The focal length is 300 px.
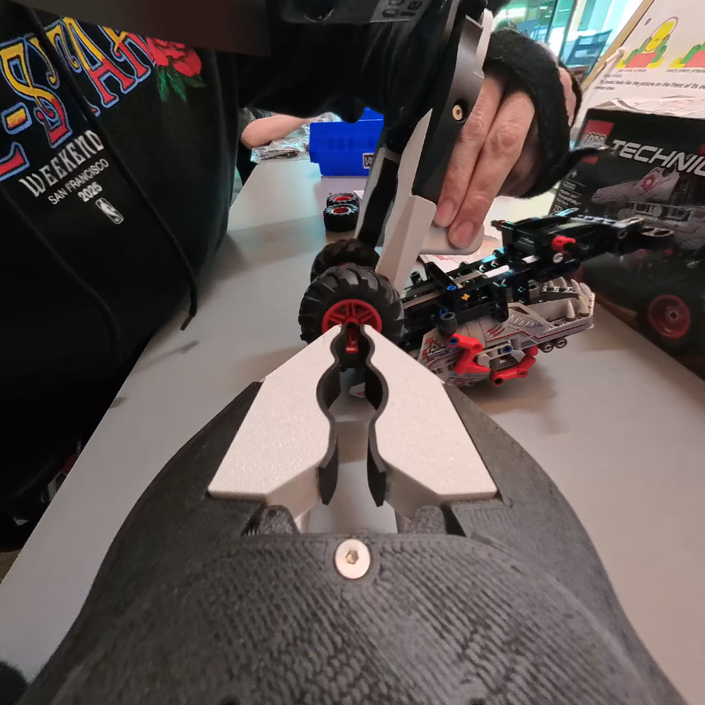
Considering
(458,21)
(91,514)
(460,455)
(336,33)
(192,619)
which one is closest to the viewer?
(192,619)

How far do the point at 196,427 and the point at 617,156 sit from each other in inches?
15.65

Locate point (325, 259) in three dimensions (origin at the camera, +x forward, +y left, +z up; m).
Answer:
(0.209, 0.019, 0.066)

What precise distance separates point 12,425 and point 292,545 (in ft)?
1.05

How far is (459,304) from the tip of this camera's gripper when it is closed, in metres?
0.07

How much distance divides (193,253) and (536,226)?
12.86 inches

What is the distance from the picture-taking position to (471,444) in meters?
0.07

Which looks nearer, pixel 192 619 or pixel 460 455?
pixel 192 619

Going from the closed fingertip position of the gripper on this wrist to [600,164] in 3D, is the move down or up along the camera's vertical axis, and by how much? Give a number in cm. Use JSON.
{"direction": "up", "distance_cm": 15.1}

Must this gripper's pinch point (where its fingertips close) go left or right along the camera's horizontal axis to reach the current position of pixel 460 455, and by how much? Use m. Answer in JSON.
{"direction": "right", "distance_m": 0.026}

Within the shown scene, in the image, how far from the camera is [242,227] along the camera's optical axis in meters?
0.50

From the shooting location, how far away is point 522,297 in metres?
0.18

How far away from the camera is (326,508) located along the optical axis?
0.17 metres

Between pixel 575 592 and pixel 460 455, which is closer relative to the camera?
pixel 575 592

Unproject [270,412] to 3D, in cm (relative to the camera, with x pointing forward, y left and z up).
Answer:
(8.3, 2.3, -1.7)

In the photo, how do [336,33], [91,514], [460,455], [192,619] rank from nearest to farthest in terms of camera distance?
[192,619] < [460,455] < [91,514] < [336,33]

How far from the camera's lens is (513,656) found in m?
0.04

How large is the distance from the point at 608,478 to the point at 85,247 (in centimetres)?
37.7

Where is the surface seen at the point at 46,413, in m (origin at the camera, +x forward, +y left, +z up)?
(0.249, 0.257, -0.051)

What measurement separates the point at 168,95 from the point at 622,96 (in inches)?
20.26

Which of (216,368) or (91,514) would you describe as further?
(216,368)

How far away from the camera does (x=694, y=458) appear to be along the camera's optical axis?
173 millimetres

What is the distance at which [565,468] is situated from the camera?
0.572 ft

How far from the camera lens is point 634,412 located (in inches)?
7.79

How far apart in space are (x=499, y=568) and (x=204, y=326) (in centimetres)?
31.3

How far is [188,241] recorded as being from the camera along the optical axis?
312mm

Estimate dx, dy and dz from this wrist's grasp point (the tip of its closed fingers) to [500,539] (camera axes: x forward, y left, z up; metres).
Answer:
(-0.097, -0.028, -0.050)
